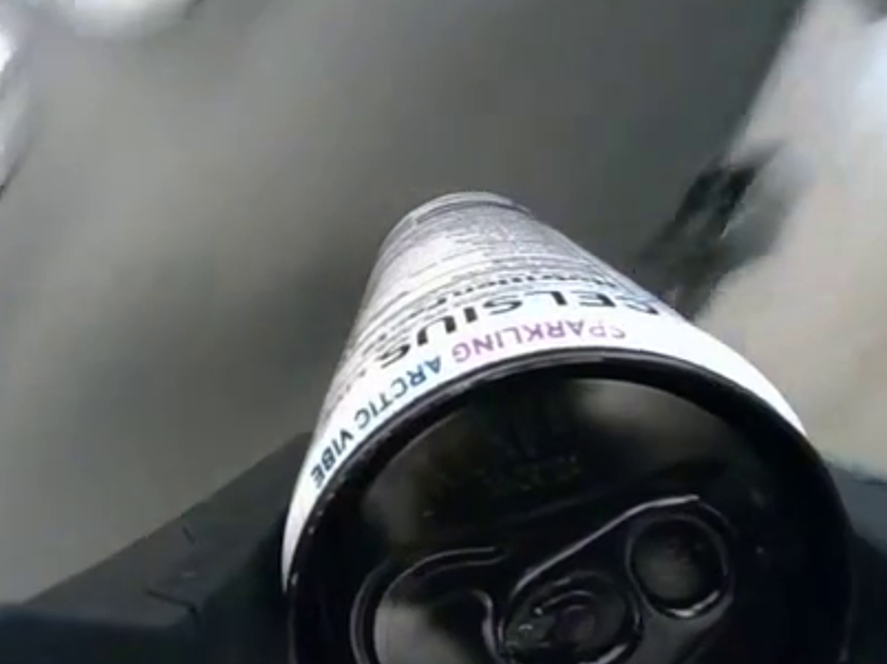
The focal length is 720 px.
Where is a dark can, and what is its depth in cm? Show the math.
Pixel: (568, 559)
Edges: (305, 462), (821, 462)
Span in the image = 821 − 305 = 516 px
True span ≈ 5.1 cm
Distance from the camera = focal length × true span / span in the image = 720 × 5.1 / 516 = 7.1 cm
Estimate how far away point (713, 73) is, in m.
0.35
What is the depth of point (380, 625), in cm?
7.0
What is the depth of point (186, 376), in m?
0.26
